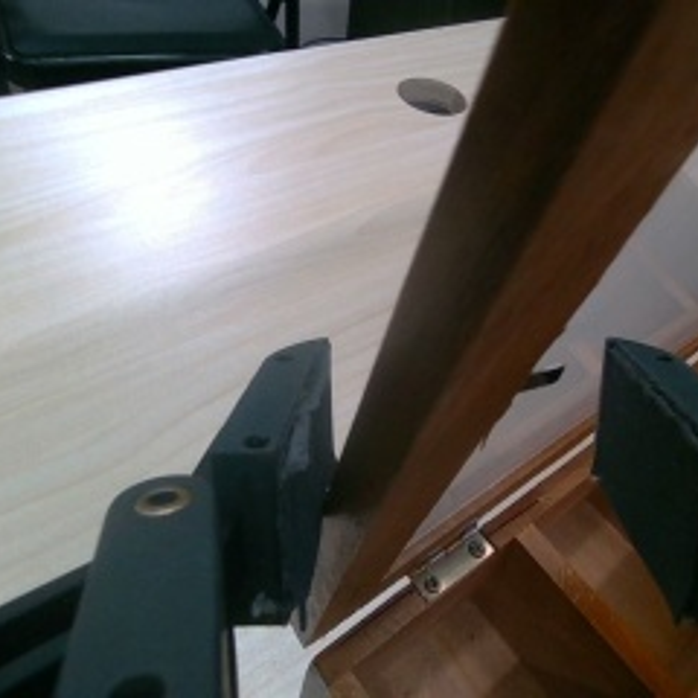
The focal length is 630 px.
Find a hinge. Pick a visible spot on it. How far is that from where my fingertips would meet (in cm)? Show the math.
Where the fingertips would meet: at (458, 391), depth ≈ 11.4 cm
Hinge: at (458, 559), depth ≈ 16.7 cm
Forward = object depth - fingertip depth = 16.7 - 11.4 = 5.3 cm
Right of the fingertips ≈ 0.5 cm
Down from the fingertips ≈ 4.8 cm
Distance = √(forward² + right² + down²) = √(5.3² + 0.5² + 4.8²) = 7.2 cm
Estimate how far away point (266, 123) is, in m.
0.373
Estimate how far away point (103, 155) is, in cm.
32.5
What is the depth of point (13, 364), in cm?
23.6
